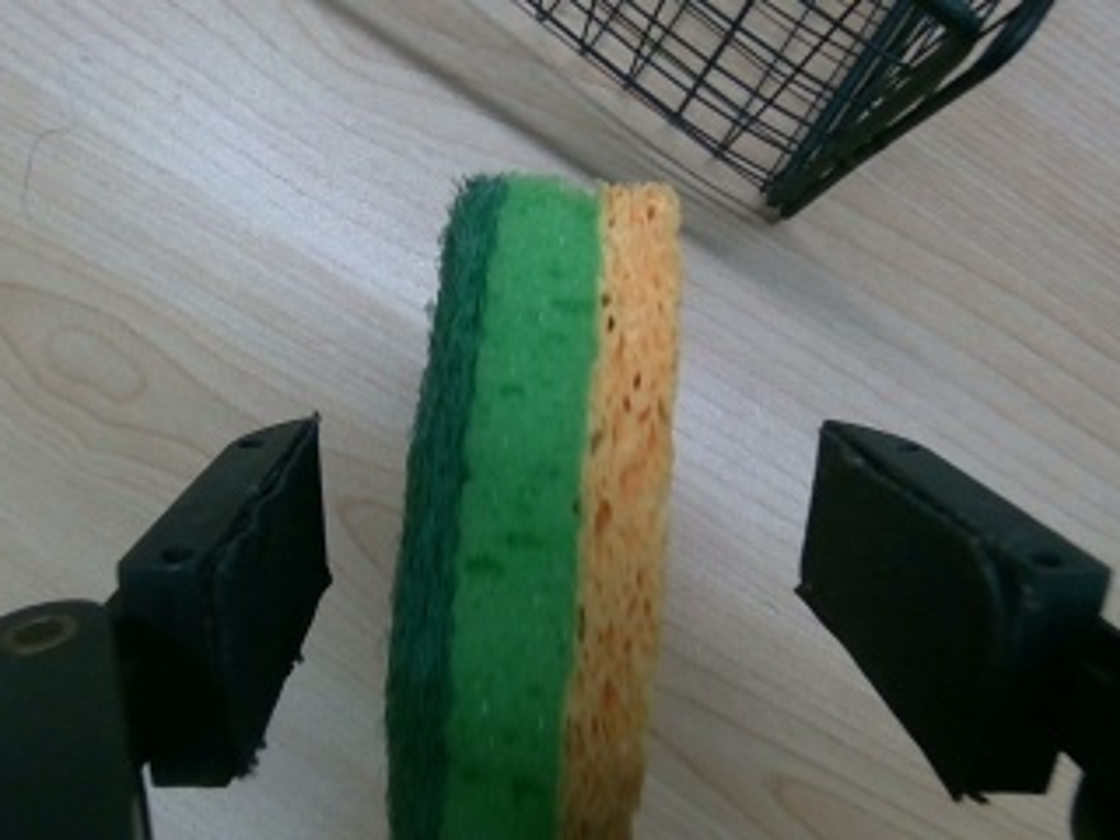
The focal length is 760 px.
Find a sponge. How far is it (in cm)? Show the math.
Pixel: (523, 652)
Endpoints: (407, 502), (666, 523)
Size in the image = sqrt((666 - 407)^2 + (523 - 502)^2) = 260 px
Actual size ≈ 2.6 cm
Distance = focal length * actual size / size in the image = 760 * 2.6 / 260 = 7.6 cm
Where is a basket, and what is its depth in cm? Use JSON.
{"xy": [796, 82], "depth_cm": 18.0}
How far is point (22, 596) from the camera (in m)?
0.174
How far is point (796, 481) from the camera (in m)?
0.177
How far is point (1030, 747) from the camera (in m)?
0.071
